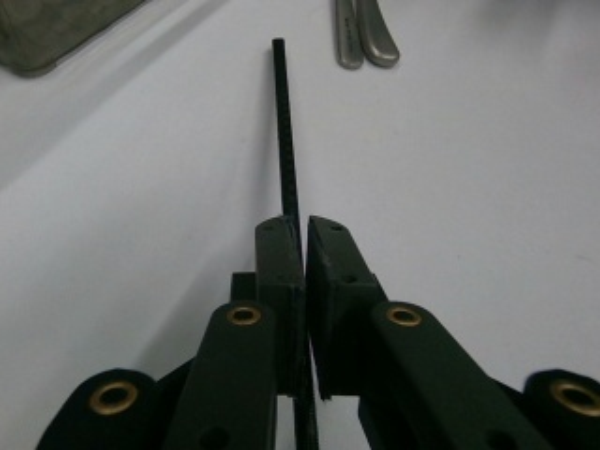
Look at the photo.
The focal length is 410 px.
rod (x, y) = x=285, y=141
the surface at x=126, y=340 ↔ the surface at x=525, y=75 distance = 23.9 centimeters
